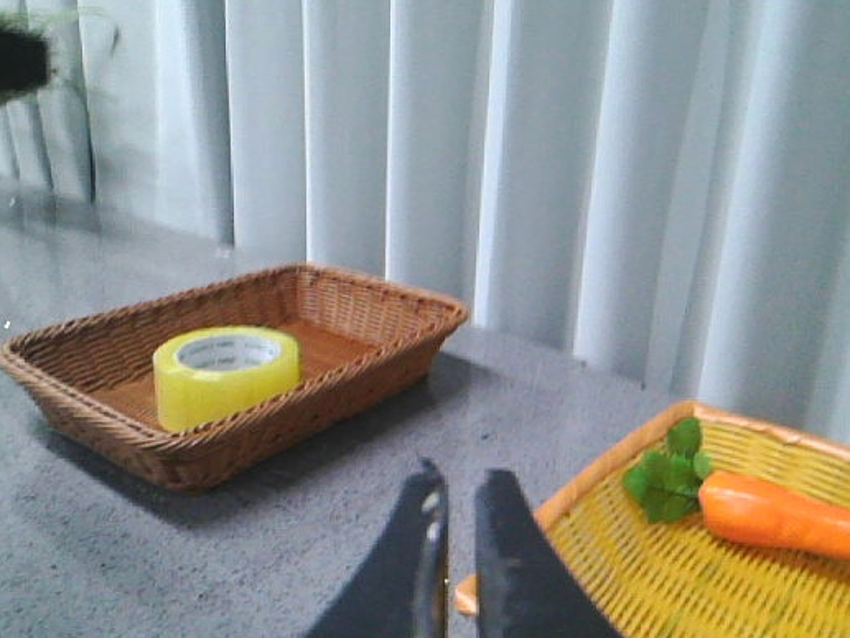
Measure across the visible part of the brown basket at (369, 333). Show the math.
Actual size ≈ 34.5 cm
Opposite edges: (53, 427), (467, 317)
Size in pixels = √((467 - 53)² + (427 - 317)²) = 428 px
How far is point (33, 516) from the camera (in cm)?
53.4
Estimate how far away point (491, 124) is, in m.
0.835
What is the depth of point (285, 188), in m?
1.071
